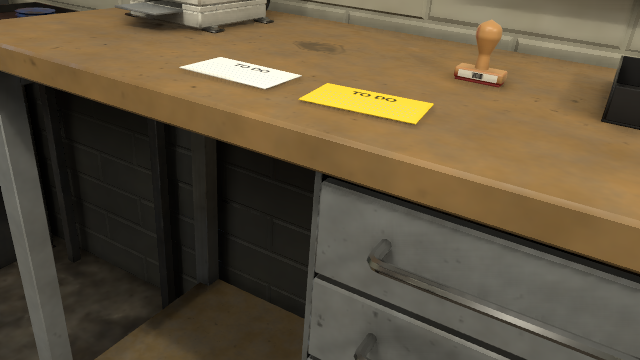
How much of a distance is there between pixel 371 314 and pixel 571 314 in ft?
0.610

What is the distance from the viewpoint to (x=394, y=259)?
1.582 feet

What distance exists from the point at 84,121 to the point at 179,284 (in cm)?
57.1

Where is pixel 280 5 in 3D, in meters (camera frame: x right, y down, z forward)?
(-0.082, -0.362, 1.074)

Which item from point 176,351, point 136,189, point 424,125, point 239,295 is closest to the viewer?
point 424,125

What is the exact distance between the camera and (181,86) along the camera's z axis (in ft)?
1.841

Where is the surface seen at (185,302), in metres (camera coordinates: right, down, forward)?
(-0.349, 0.318, 1.345)

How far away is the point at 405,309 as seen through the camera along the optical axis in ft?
1.675

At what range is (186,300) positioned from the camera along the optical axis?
1.352 metres

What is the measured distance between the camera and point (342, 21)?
3.334 feet

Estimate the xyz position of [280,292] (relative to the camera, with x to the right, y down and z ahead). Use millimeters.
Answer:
(-105, 300, 1382)

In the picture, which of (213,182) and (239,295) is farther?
(239,295)

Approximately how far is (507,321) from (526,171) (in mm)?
120

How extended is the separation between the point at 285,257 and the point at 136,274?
647 mm

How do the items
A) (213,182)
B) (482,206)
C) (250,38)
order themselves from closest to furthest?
(482,206)
(250,38)
(213,182)

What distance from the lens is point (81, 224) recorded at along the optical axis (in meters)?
1.774

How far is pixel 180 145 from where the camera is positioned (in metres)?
1.380

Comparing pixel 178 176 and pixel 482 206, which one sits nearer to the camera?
pixel 482 206

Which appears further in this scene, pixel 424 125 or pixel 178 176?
pixel 178 176

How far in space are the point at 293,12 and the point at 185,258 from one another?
0.826m

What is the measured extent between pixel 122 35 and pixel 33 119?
3.702 ft

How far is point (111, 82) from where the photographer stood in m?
0.585

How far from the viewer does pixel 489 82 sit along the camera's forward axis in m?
0.653
